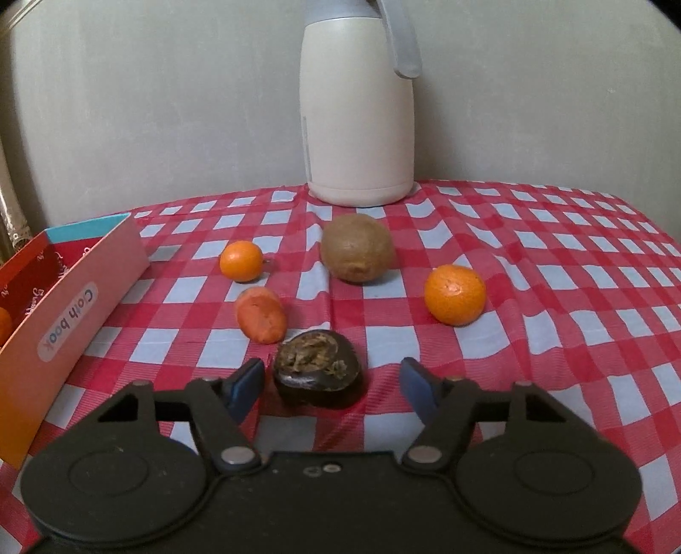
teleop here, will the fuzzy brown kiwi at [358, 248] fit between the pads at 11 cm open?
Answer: yes
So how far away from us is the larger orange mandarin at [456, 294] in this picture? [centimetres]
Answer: The larger orange mandarin at [456, 294] appears at a camera distance of 16.7 cm.
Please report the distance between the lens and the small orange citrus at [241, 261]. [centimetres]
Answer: The camera sees the small orange citrus at [241, 261] at a depth of 22.2 cm.
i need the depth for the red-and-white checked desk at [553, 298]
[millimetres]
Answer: Seen from the camera, the red-and-white checked desk at [553, 298] lies at a depth of 189 mm.
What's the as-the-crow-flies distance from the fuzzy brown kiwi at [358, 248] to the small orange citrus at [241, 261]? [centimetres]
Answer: In the real scene, the fuzzy brown kiwi at [358, 248] and the small orange citrus at [241, 261] are separated by 8.4 cm, point to point.
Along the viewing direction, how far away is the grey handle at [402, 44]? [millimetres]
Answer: Relative to the camera, the grey handle at [402, 44] sits at a depth of 198 mm.
